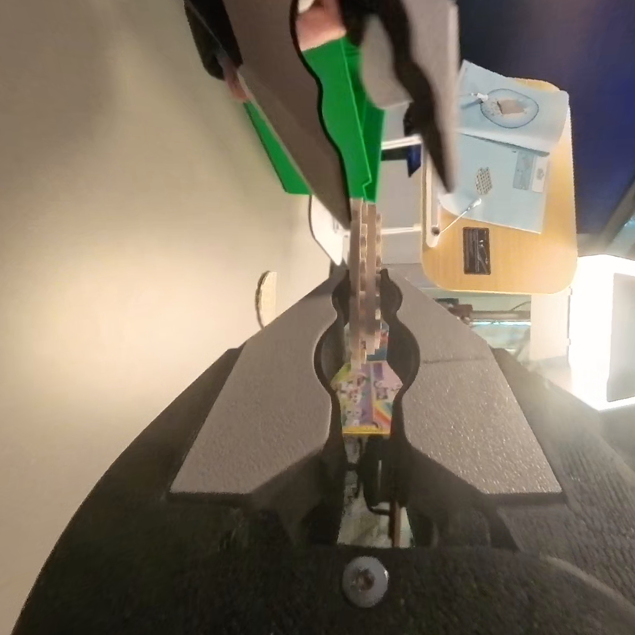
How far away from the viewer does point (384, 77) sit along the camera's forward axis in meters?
0.171

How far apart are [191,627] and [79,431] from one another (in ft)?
0.620

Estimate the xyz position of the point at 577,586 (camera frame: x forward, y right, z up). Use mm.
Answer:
(47, 33, -34)

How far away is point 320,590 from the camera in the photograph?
51 millimetres

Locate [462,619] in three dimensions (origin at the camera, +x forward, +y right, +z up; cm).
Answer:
(4.6, 1.8, -3.6)

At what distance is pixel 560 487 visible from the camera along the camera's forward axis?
61mm

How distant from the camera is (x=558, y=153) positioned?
0.552 meters

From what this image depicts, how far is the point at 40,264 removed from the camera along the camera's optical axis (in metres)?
0.191

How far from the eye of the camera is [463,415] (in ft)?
0.247

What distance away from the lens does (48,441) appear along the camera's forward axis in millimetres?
195

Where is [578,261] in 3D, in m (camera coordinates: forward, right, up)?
(0.553, 0.405, 0.087)

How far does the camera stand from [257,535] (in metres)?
0.061

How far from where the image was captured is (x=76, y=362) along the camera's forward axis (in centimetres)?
20.8
